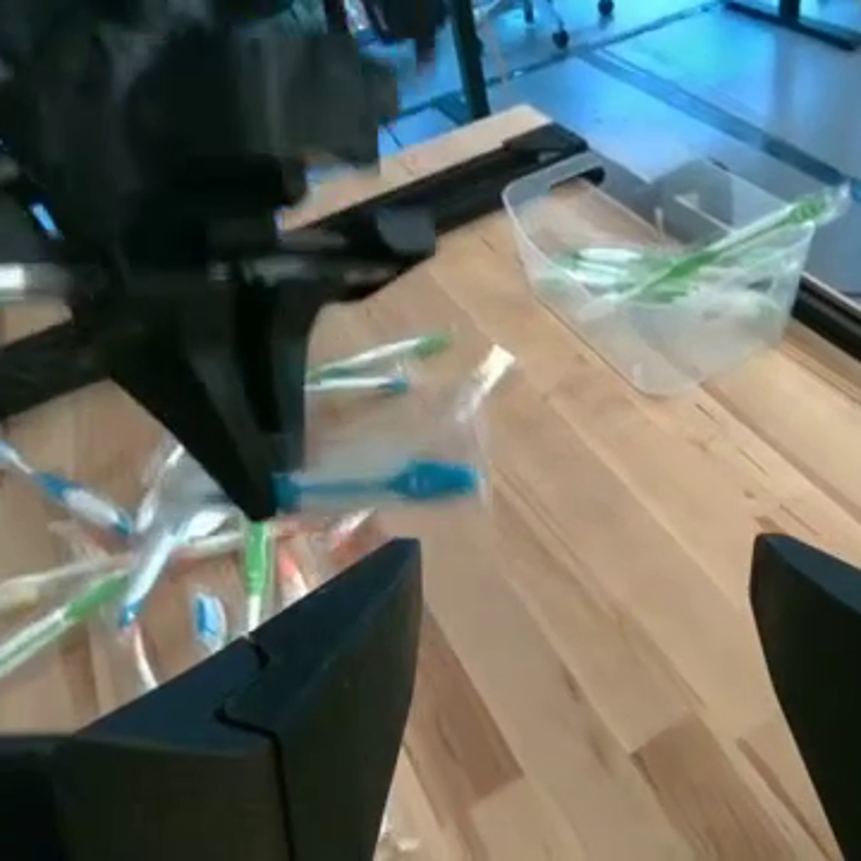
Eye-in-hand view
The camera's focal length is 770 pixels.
To have my jaws aim straight at the toothbrush located at x=51, y=625, which way in my camera view: up or down?
Answer: Down.
How far forward until the jaws are level with the toothbrush located at x=51, y=625 in millimetres?
Answer: Approximately 268 mm.
can u tell if the toothbrush located at x=51, y=625 is left or right of gripper
Answer: Left.
